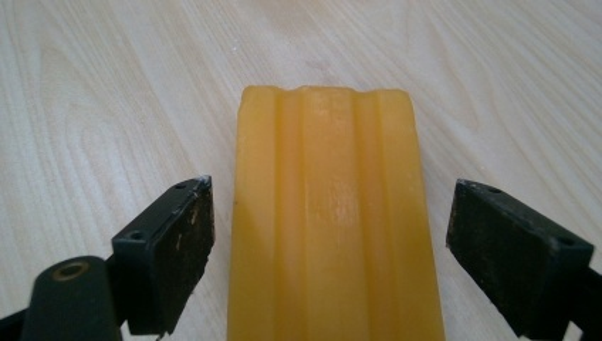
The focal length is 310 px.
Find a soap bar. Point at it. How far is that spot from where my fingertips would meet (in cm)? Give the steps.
Where the fingertips would meet: at (324, 188), depth ≈ 11.2 cm
Soap bar: at (332, 277), depth ≈ 10.9 cm
Forward = object depth - fingertip depth = 10.9 - 11.2 = -0.3 cm
Right of the fingertips ≈ 0.3 cm
Down from the fingertips ≈ 3.1 cm
Total distance = √(forward² + right² + down²) = √((-0.3)² + 0.3² + 3.1²) = 3.1 cm
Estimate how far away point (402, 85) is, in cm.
16.5
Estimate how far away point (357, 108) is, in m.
0.129
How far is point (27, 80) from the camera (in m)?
0.151
